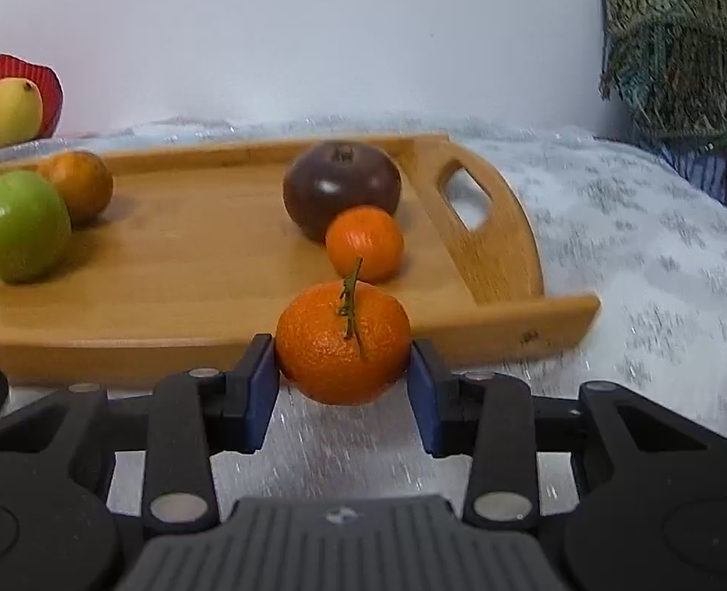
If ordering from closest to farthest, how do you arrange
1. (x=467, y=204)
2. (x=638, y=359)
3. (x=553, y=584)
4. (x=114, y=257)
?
(x=553, y=584) < (x=638, y=359) < (x=114, y=257) < (x=467, y=204)

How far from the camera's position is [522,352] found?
223mm

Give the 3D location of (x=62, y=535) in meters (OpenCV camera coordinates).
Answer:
(-0.032, 0.028, 0.051)

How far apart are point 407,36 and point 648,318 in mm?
549

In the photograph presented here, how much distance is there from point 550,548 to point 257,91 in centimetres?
72.0

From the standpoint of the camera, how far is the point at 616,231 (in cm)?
33.9

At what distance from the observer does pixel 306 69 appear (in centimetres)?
68.1

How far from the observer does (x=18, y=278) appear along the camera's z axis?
256mm

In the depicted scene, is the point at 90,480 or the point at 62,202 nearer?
the point at 90,480

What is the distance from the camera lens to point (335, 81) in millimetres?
692

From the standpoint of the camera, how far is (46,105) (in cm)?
50.1

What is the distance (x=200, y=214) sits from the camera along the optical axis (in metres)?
0.34

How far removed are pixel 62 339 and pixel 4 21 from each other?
2.274 ft

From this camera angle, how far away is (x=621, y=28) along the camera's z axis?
59.6 centimetres

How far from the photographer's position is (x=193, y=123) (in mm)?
669

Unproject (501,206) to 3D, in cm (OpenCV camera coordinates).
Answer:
(7.1, -4.5, 27.8)

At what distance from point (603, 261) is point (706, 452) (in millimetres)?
255

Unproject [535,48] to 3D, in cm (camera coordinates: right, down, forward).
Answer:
(24.0, -33.1, 68.2)

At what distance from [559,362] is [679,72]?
0.52 m

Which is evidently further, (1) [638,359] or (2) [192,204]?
(2) [192,204]

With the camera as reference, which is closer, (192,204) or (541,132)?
(192,204)

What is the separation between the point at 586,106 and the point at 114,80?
67.4 cm

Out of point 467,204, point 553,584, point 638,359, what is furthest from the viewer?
point 467,204
